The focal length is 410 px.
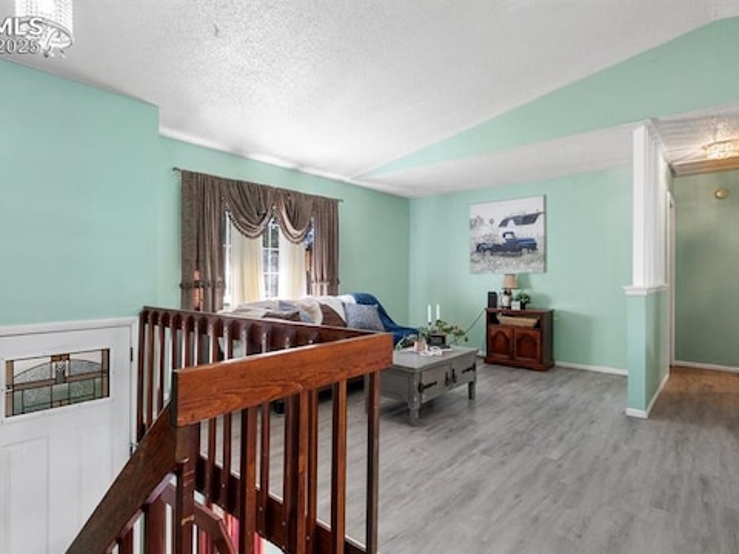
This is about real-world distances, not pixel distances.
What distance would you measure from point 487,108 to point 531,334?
289 cm

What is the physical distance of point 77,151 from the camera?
2535mm

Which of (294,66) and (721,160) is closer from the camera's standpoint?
(294,66)

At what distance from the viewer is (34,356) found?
2341 millimetres

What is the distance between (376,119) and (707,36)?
8.90 feet

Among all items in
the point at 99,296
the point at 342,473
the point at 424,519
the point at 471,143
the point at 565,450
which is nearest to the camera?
the point at 342,473

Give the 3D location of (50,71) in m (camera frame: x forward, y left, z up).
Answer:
(2.41, 1.96, 1.26)

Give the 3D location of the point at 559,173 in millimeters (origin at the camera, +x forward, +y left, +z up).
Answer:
(5592, -2467, 1360)

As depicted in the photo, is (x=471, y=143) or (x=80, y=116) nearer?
(x=80, y=116)

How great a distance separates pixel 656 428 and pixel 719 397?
1465 millimetres

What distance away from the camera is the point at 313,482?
131cm

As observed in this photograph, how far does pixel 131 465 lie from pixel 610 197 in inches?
232

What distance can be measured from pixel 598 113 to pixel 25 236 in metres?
4.61

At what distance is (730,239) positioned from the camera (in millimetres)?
5557

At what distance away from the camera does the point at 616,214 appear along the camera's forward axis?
5.39m

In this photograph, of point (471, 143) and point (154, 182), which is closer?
point (154, 182)

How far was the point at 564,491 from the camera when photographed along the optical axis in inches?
98.8

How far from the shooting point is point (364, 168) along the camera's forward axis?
5545mm

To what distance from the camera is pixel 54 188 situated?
2.43 meters

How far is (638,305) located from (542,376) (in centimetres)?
173

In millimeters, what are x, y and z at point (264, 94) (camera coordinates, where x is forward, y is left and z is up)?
(3258, 849, 1457)

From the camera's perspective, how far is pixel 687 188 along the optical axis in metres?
5.85

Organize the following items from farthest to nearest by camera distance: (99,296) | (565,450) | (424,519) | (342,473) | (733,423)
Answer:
(733,423)
(565,450)
(99,296)
(424,519)
(342,473)
